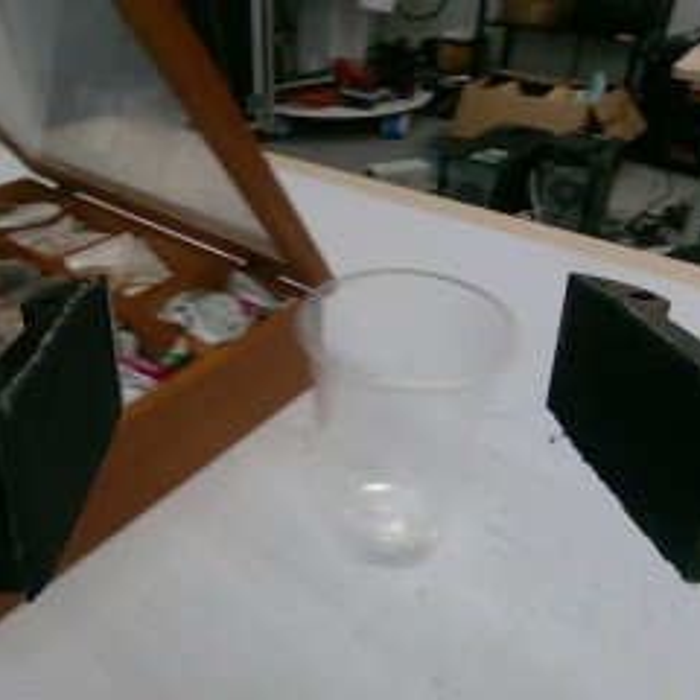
To slide the lid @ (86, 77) until it touches the cup, which way, right or left, must the lid be pushed as seen in the image? Answer: right
If only the left half of the picture were kept, would the lid be cropped out? Answer: no
Which of the lid or the cup has the larger y coordinate if y increases downward in the image? Answer: the cup
